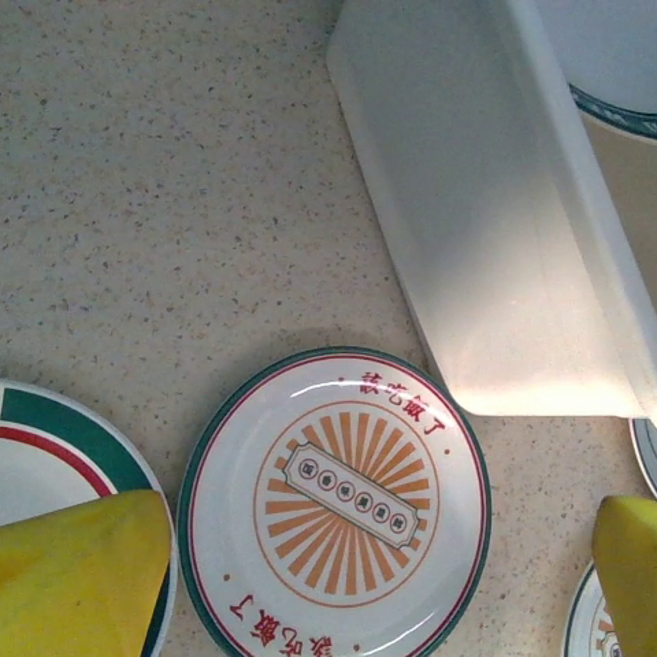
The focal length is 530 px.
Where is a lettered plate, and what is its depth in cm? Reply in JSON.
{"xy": [334, 507], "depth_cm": 29.8}
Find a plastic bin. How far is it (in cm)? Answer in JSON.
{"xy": [571, 288], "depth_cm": 22.0}
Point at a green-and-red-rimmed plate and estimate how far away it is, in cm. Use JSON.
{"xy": [21, 452], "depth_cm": 24.6}
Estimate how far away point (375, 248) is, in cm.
35.1
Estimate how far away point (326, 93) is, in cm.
35.9
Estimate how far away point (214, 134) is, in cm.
32.1
